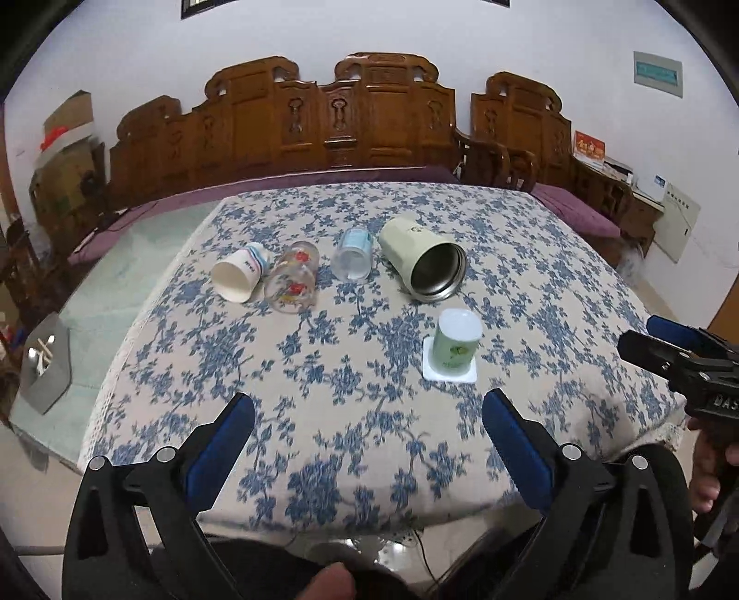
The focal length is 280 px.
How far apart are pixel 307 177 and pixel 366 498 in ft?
4.259

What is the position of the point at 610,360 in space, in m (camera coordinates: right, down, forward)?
(0.358, 0.070, 0.304)

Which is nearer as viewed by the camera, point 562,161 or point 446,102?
point 446,102

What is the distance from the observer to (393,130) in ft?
3.994

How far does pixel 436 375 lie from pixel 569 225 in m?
1.071

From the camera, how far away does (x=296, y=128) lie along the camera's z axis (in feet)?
3.868

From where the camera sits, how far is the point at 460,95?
3.729ft

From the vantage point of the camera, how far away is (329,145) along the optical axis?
1.237 metres

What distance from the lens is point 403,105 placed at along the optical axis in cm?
114.9

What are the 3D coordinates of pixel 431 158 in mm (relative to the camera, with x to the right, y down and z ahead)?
(322, -804, 1291)

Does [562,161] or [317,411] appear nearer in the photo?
[317,411]

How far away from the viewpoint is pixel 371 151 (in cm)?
126.7

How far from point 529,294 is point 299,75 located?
148.2cm

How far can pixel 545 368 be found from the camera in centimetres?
30.4

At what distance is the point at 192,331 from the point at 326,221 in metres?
0.358

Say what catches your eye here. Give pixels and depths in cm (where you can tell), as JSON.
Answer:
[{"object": "cream steel-lined tumbler", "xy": [422, 259]}, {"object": "carved wooden bench", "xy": [370, 115], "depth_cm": 117.2}, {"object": "clear plastic cup", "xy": [352, 254]}, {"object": "table", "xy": [351, 452], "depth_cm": 24.2}, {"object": "white square coaster", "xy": [431, 375], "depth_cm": 30.6}, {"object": "white paper cup", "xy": [240, 272], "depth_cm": 36.2}]

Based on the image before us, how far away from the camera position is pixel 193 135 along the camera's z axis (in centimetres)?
111.1

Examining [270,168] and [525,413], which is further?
[270,168]
